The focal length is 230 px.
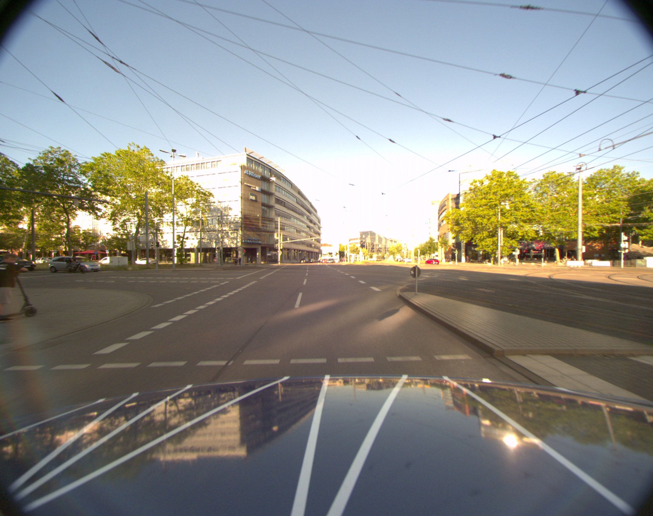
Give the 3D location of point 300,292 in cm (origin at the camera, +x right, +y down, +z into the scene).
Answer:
(-129, 151, 1100)

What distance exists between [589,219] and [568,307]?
194ft

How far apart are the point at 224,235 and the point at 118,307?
154 feet

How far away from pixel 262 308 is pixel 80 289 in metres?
12.6

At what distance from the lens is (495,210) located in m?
45.6

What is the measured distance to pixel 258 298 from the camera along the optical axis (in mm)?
9403

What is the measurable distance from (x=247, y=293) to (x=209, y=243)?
4825 cm

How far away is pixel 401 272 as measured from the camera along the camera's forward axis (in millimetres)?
22641

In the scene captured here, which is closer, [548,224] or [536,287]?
[536,287]

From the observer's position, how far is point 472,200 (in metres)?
53.2

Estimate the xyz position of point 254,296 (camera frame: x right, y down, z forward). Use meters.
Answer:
(-3.17, 1.56, 9.89)

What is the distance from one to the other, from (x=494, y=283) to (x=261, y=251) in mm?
49488

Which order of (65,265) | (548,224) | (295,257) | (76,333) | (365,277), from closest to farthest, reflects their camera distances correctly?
(76,333) → (365,277) → (65,265) → (548,224) → (295,257)

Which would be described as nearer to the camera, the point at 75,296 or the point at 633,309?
the point at 633,309

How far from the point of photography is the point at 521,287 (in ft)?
38.6

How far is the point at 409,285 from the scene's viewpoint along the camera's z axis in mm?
13032

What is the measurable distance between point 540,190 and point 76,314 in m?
72.4

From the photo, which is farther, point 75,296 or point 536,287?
point 536,287

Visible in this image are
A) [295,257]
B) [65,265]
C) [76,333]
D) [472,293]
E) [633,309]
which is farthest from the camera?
[295,257]

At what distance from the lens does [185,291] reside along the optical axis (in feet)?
38.8

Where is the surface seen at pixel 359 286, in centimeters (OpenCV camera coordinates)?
(174, 141, 1273)

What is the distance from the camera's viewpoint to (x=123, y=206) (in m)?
34.9

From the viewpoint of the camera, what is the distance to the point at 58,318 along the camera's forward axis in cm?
659
